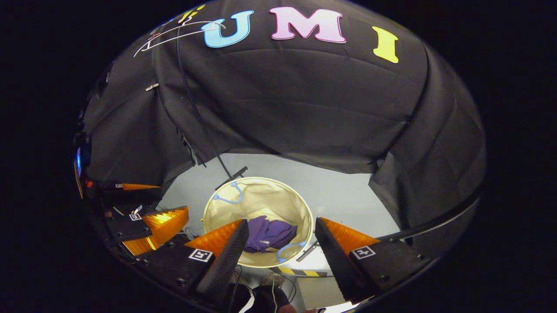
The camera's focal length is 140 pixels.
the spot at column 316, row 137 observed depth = 32 in
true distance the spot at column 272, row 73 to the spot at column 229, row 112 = 15 in
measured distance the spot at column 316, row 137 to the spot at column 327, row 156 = 9 in
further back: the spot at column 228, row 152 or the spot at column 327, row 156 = the spot at column 228, row 152
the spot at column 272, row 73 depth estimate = 21 in
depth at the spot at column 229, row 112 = 30 in
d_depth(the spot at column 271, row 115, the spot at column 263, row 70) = 8 in
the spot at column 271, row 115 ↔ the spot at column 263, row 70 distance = 12 in
